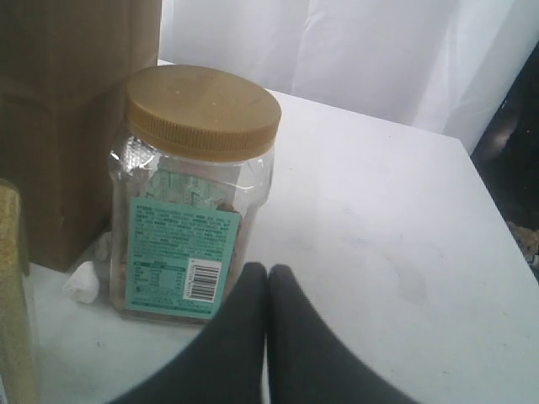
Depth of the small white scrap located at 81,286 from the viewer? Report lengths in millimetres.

about 291 millimetres

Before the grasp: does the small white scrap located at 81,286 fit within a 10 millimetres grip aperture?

no

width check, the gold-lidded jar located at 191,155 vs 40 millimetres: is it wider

yes

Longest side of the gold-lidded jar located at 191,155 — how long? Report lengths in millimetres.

about 175 millimetres

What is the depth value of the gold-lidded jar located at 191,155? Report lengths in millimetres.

about 220 millimetres

